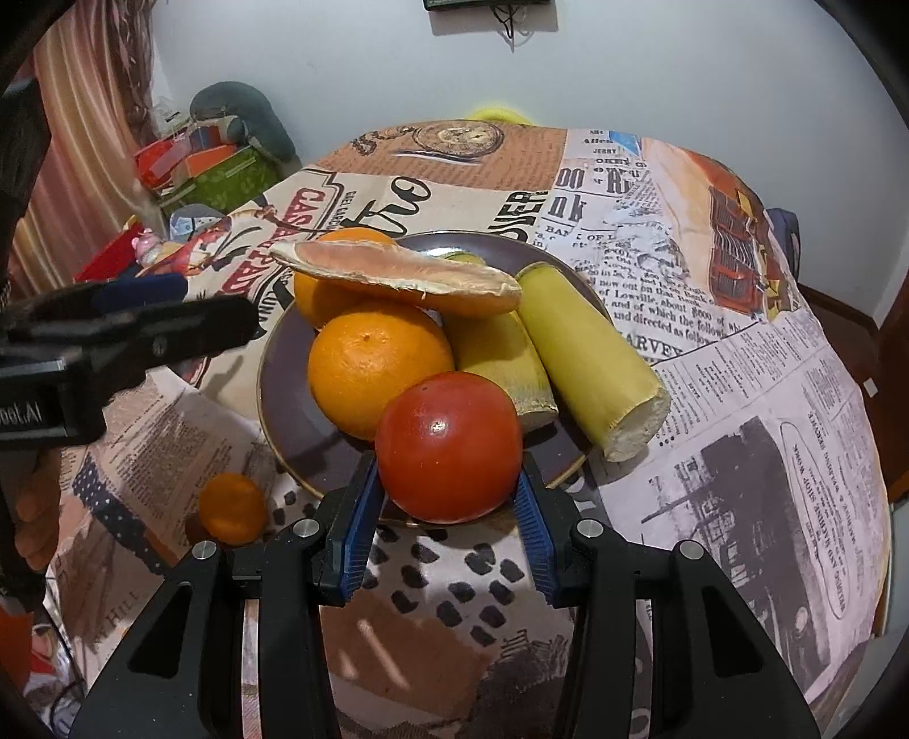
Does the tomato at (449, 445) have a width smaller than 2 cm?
nope
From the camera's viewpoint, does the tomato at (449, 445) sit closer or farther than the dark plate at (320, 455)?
closer
